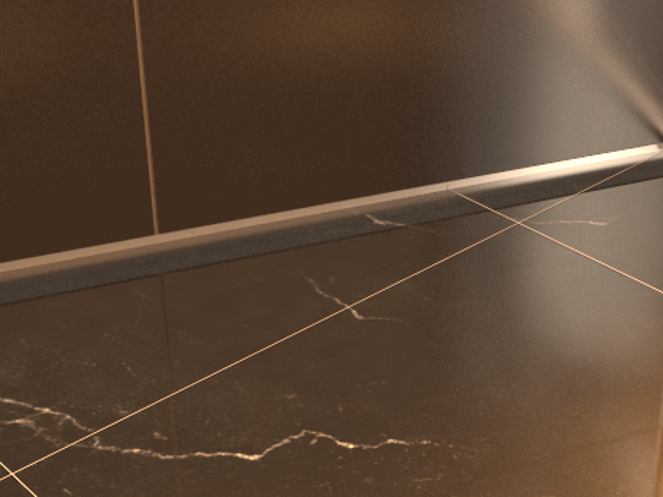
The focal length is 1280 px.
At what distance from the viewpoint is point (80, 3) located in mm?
2677

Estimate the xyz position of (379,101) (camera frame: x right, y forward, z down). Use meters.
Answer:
(0.11, 3.02, -0.35)

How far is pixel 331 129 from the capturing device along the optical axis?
3010mm

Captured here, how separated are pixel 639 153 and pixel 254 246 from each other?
1.11m

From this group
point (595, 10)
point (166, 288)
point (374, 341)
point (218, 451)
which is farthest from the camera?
point (595, 10)

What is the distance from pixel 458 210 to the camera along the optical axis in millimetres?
3174

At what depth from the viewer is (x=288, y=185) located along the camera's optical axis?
3.05 meters

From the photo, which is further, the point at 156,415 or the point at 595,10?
the point at 595,10

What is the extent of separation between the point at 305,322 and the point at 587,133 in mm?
985

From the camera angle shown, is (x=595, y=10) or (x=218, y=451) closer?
(x=218, y=451)

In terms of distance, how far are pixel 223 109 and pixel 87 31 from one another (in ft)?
1.15

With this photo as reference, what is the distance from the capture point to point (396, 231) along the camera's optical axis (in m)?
3.09

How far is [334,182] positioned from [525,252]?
485mm

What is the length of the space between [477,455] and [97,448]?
27.2 inches

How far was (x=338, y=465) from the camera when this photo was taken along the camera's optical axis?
7.73 feet

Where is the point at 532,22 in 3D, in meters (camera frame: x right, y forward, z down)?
(0.48, 3.05, -0.55)

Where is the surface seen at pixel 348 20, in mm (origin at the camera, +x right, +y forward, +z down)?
(39, 2890, -515)

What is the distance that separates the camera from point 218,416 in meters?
2.49

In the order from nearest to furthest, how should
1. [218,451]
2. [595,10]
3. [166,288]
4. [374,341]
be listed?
[218,451], [374,341], [166,288], [595,10]

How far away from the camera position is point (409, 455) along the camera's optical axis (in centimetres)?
237

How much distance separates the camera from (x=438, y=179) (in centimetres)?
318

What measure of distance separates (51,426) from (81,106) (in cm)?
70

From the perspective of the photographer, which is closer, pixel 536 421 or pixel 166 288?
pixel 536 421
